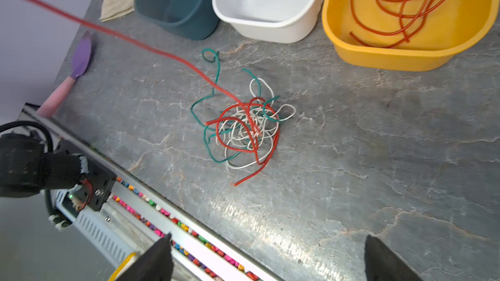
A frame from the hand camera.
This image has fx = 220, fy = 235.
If the camera swivels sideways, in which direction, left or right, is the yellow bin @ (459, 24) lost before it is ever centred?
(1) right
(2) left
(2)
Which side of the frame, left or right, holds the yellow bin @ (459, 24)?
(1) left
(2) right
(2)
